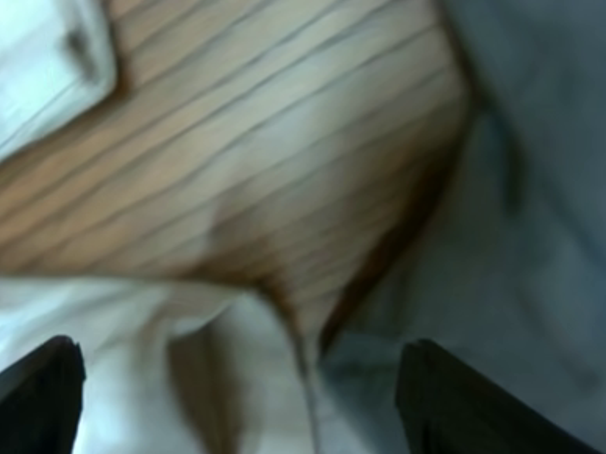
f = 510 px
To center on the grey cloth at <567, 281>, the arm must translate right.
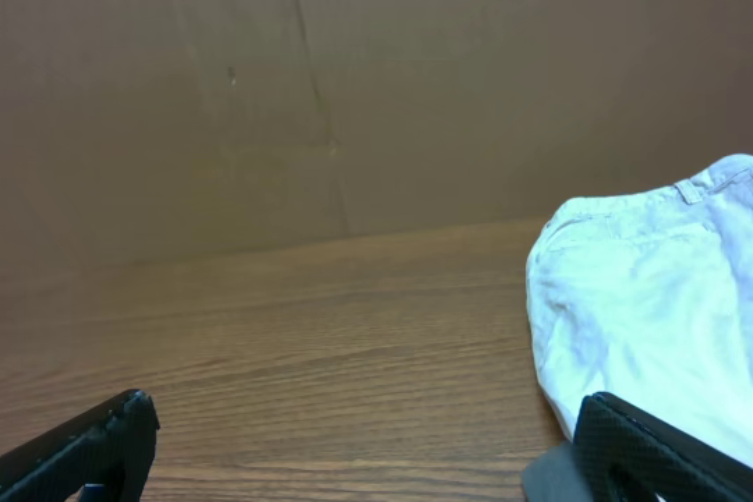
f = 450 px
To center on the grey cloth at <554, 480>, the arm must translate right.
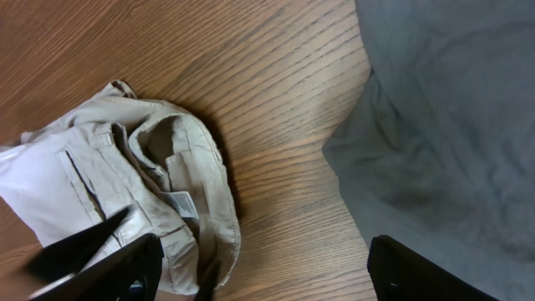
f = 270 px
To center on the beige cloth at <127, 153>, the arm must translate left.
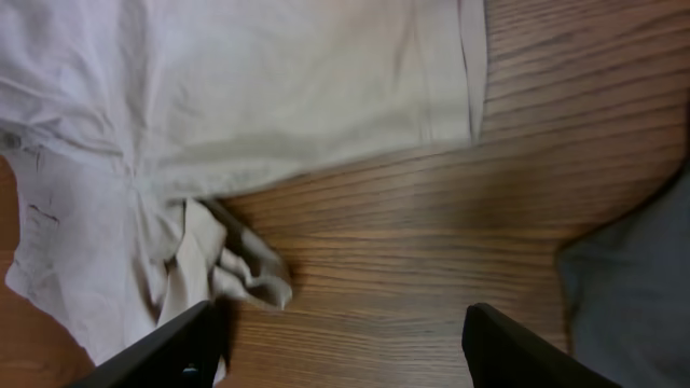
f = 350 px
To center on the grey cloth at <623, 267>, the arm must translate right.
